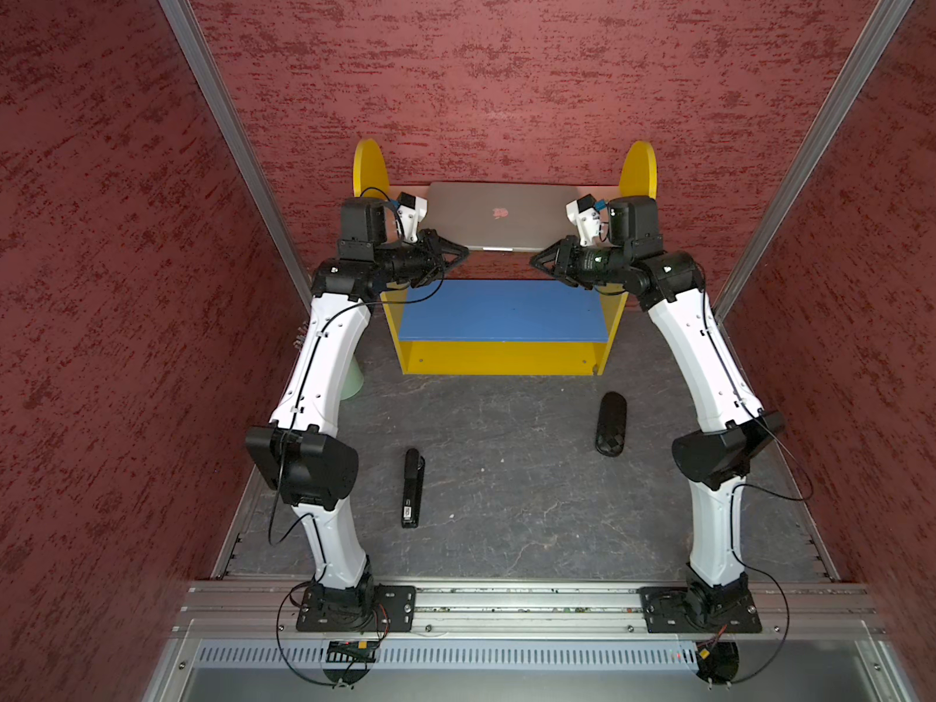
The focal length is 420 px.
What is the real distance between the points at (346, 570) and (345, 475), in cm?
19.5
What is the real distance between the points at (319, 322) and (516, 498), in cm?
56.4
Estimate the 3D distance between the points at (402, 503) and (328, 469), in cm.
40.4
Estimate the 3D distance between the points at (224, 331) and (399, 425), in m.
0.41
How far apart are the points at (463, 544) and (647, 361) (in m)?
0.65
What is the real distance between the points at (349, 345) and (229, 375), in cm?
50.9
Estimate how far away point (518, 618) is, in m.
0.76
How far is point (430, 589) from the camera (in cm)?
78.9
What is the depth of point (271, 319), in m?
1.05
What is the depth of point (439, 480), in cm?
91.3
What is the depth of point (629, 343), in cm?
116.0
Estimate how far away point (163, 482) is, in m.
0.71
